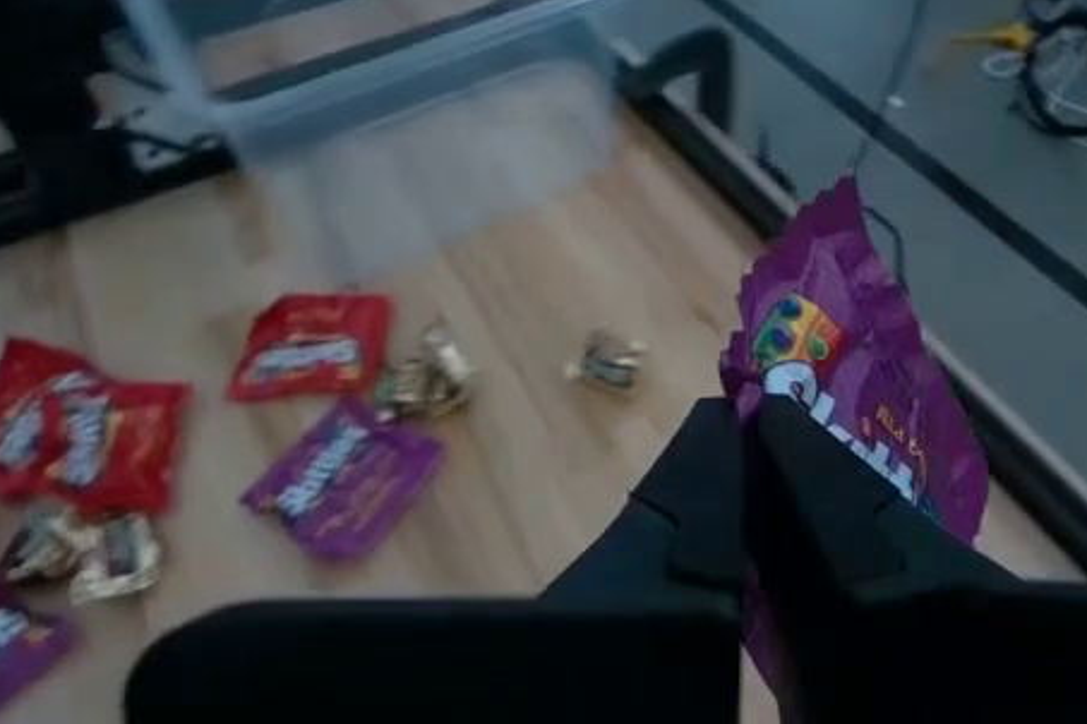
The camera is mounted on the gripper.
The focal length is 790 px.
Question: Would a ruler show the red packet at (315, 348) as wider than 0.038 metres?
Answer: yes

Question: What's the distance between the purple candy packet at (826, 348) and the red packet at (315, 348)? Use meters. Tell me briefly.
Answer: Just about 0.392 metres.

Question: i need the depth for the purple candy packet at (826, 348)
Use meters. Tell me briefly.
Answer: It's about 0.118 metres away.

